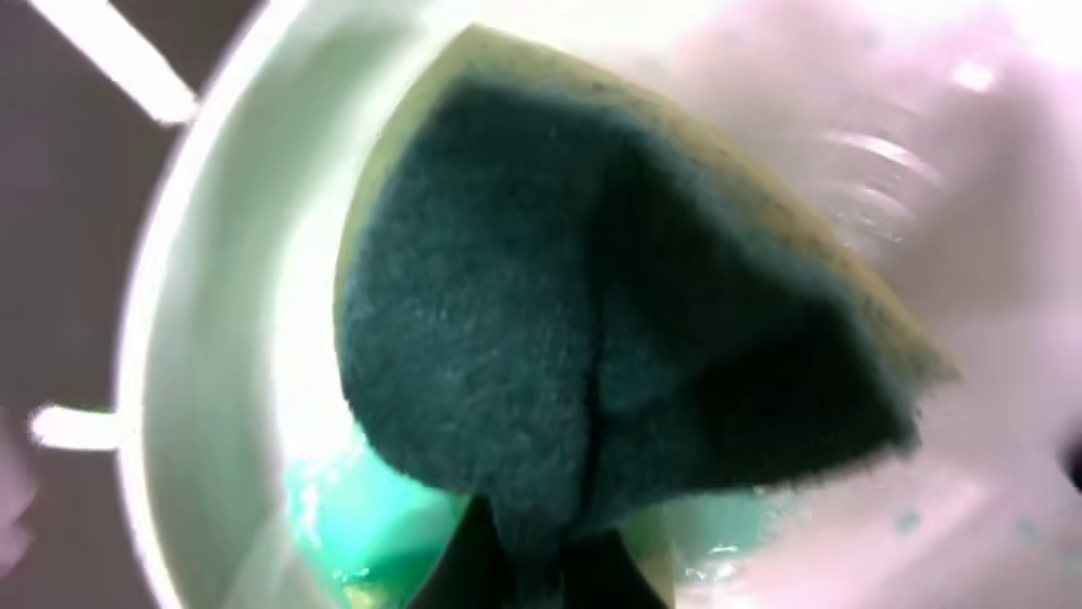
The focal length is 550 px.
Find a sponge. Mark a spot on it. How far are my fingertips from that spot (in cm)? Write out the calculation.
Where the fingertips would meet: at (534, 501), depth ≈ 9.5 cm
Sponge: at (626, 344), depth ≈ 7.7 cm
Ahead = object depth - fingertip depth = 7.7 - 9.5 = -1.8 cm
Right of the fingertips ≈ 1.3 cm
Down from the fingertips ≈ -2.8 cm
Total distance = √(ahead² + right² + down²) = √((-1.8)² + 1.3² + (-2.8)²) = 3.6 cm
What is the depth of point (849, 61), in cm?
8.3
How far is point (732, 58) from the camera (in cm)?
7.9
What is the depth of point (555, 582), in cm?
7.2
